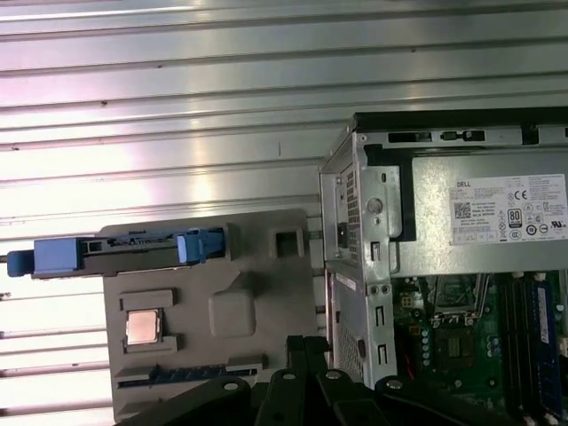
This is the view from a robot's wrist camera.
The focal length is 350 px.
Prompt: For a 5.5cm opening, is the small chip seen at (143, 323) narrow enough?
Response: yes

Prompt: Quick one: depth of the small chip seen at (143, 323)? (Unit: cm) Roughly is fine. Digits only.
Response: 36

